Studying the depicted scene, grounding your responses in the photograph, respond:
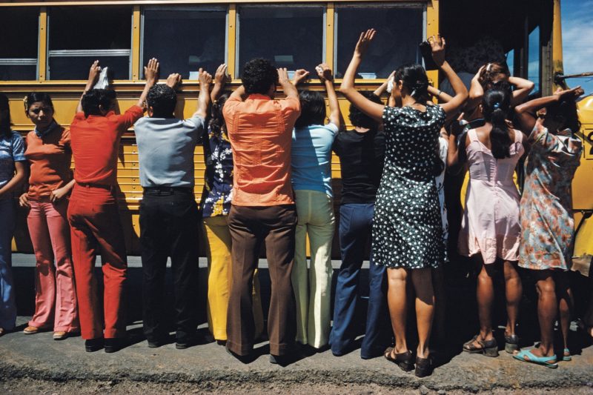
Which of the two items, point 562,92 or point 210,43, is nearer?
point 562,92

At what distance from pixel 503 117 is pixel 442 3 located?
6.38 feet

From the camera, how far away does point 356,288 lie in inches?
143

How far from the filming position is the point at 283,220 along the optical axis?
3.37 meters

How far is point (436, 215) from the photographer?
3.29m

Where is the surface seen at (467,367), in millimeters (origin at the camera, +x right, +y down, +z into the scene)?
(1177, 1174, 3357)

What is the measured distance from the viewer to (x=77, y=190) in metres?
3.71

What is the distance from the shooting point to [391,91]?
3547 mm

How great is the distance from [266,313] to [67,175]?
2.21 metres

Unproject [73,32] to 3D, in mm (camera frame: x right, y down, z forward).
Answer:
(-1986, -1474, 4348)

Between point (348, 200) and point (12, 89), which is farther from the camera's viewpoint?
point (12, 89)

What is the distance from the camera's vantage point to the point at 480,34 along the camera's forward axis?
5145 mm

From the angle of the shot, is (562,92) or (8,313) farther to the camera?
(8,313)

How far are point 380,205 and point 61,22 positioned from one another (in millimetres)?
3269

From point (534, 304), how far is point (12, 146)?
5.07 meters

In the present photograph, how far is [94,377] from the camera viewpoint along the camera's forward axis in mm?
3299

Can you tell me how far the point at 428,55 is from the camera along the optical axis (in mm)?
3945

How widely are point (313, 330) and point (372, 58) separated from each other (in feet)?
7.76

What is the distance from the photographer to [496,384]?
316 centimetres

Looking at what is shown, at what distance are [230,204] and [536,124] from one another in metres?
2.28

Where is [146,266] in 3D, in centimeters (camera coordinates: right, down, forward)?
(-113, 52, 368)
